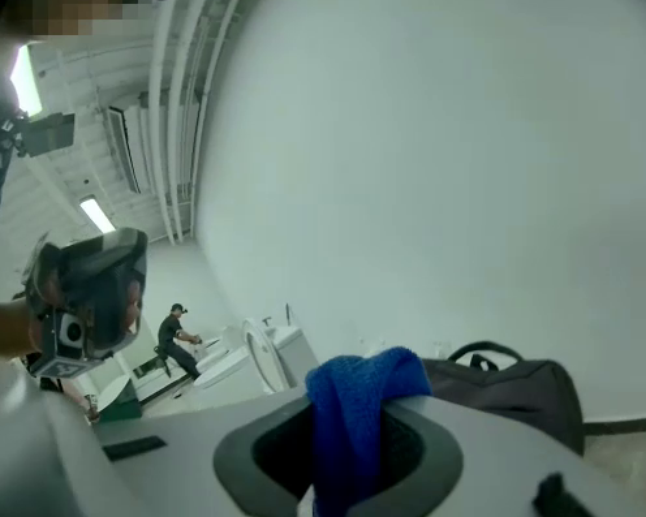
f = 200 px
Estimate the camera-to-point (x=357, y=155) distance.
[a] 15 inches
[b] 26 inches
b
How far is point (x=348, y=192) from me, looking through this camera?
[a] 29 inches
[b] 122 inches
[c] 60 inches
a
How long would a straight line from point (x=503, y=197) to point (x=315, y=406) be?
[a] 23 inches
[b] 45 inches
a
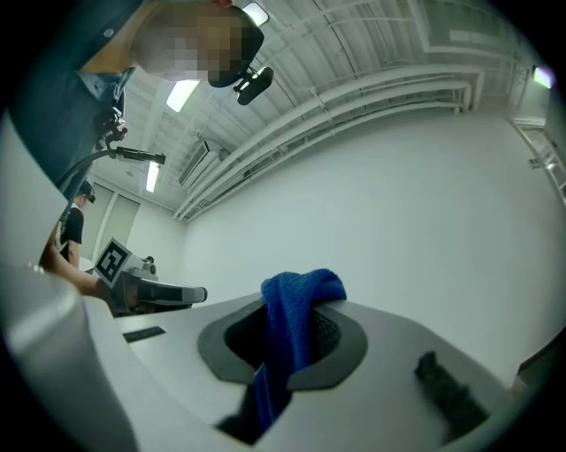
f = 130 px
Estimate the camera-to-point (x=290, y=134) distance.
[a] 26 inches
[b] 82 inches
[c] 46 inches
c
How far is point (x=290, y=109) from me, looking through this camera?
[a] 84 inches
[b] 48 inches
b
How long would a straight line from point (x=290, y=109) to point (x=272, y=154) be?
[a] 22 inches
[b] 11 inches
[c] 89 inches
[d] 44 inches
a
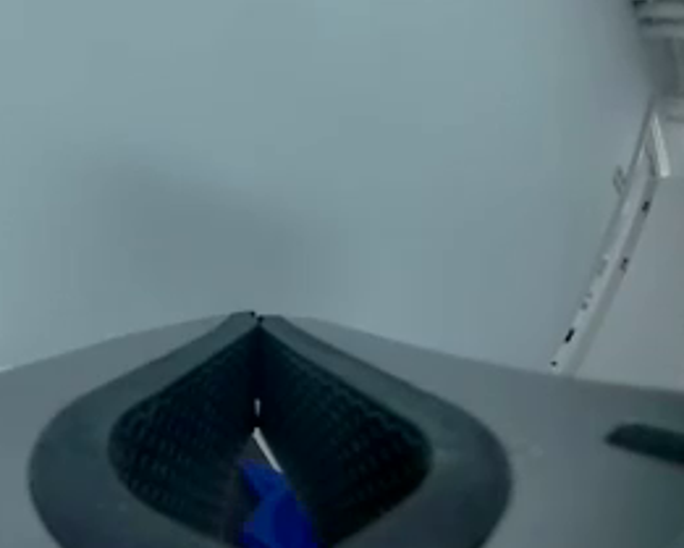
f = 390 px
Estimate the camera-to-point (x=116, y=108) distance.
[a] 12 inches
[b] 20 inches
b
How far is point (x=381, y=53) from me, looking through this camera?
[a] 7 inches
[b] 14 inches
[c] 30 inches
c
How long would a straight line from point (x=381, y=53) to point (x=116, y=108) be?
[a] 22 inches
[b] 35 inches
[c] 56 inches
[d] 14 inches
a
